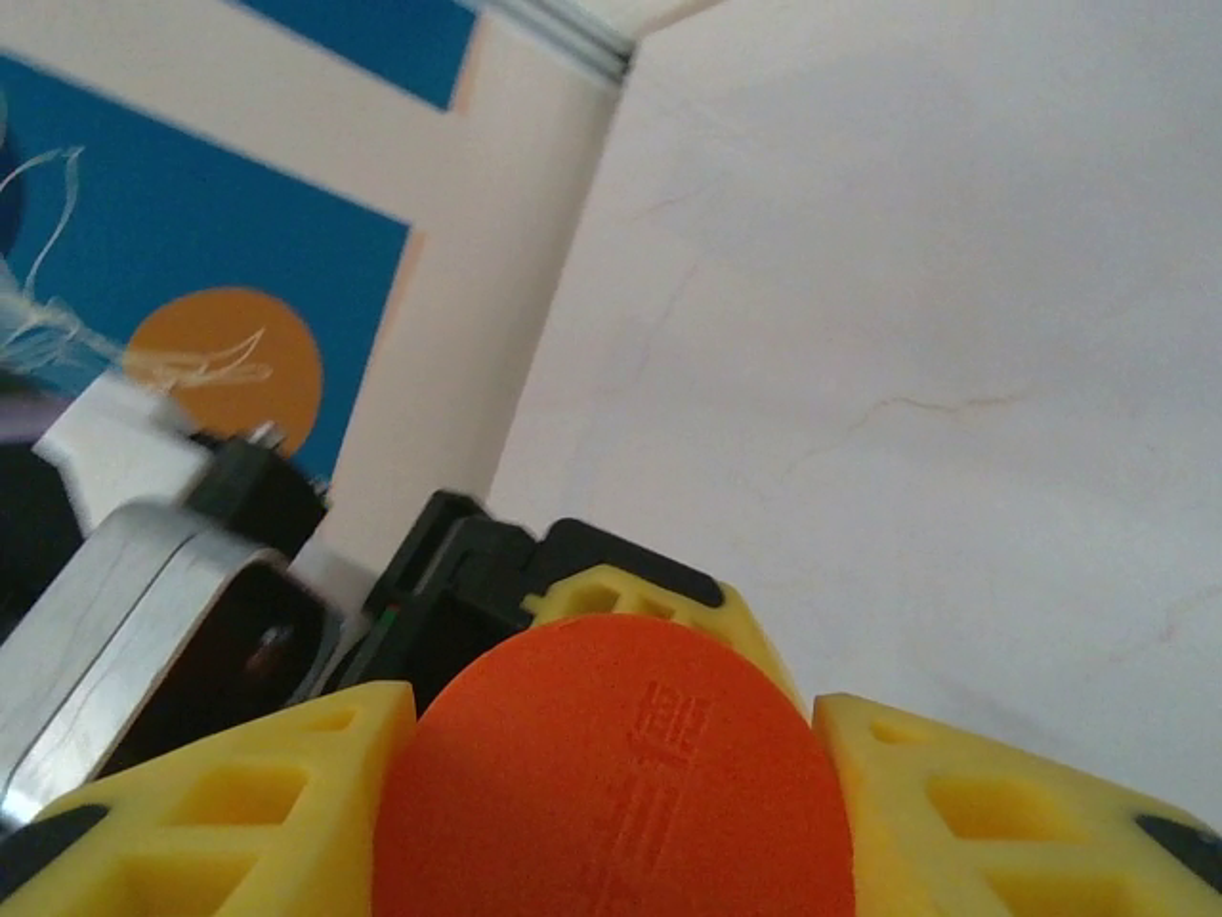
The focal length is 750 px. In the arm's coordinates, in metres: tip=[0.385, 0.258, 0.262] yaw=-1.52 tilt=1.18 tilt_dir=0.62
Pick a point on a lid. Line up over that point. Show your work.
Lid: at (611, 736)
Going straight down, the gripper lands at: (618, 726)
Error right in the picture ≈ 0.012 m
Error up in the picture ≈ -0.003 m
Picture right, in the arm's axes = (cos(yaw), sin(yaw)) = (cos(-1.52), sin(-1.52)) = (0.051, -0.999)
Picture up, in the arm's axes = (-sin(yaw), cos(yaw)) = (0.999, 0.051)
Move = error right × picture right + error up × picture up = 0.012 × (0.051, -0.999) + (-0.003) × (0.999, 0.051) = (-0.002, -0.012) m
Goal = tip + move = (0.385, 0.258) + (-0.002, -0.012) = (0.383, 0.246) m
Length of the move = √((-0.002)² + (-0.012)²) = 0.012 m
Lined up already (within 0.02 m)? 0.012 < 0.02, so yes
